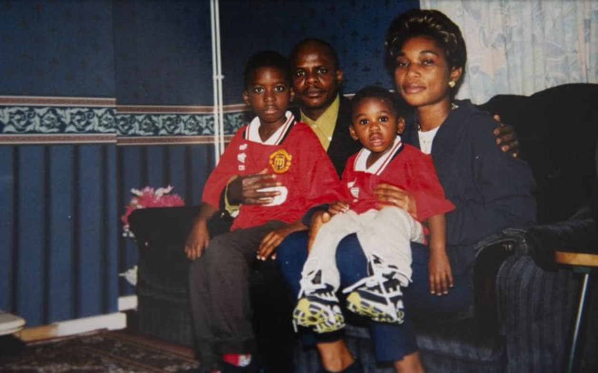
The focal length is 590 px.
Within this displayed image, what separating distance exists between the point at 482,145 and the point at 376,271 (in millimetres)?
415

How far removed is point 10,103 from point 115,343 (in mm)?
943

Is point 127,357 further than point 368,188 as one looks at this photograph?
Yes

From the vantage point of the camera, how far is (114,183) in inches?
92.7

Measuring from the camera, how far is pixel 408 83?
1.48 meters

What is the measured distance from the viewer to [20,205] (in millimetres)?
2170

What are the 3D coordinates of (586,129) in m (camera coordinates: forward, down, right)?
(1.51, -0.15, 0.74)

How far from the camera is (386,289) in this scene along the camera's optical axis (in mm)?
1198

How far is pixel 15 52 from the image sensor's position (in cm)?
213

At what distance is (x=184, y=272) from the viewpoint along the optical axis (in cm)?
199

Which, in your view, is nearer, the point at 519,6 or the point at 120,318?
the point at 519,6

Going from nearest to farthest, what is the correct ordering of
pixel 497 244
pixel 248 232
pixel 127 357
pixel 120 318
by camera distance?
pixel 497 244, pixel 248 232, pixel 127 357, pixel 120 318

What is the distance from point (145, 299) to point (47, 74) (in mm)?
916

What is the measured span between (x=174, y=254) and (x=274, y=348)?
0.66 meters

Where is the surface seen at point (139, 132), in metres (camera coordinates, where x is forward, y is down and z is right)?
(2.56, -0.23, -0.69)

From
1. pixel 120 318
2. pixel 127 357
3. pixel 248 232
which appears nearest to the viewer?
pixel 248 232

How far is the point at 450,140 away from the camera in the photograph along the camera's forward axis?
143 centimetres

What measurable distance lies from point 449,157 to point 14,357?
5.26ft

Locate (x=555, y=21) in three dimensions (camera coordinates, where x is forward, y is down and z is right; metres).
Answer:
(1.69, -0.47, 0.73)

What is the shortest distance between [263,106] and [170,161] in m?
1.12

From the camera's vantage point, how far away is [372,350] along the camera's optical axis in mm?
1409

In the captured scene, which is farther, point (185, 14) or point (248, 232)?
point (185, 14)

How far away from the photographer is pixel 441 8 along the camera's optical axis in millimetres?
1954
